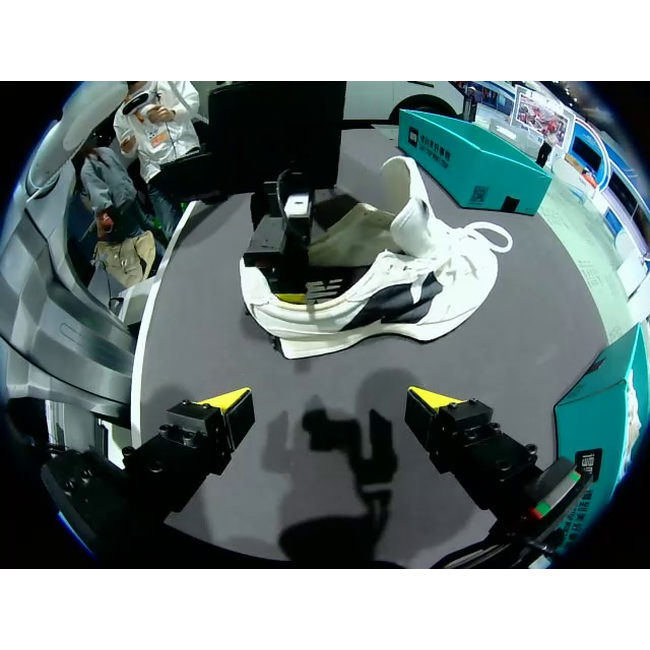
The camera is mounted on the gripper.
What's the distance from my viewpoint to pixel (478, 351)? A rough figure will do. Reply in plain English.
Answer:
The depth is 0.21m.
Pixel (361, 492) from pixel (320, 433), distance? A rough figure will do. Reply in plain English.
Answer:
Around 0.08m.
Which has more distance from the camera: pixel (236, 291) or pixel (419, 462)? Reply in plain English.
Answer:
Pixel (236, 291).
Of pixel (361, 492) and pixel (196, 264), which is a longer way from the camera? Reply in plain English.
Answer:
It's pixel (196, 264).
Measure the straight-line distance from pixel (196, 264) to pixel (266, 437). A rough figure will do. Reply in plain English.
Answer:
It comes to 0.31m.
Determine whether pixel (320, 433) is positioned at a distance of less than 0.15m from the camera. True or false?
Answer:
False
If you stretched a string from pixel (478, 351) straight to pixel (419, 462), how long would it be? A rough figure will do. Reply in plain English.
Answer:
Roughly 0.15m.
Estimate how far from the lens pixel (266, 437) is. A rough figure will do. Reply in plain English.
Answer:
That's 0.20m.
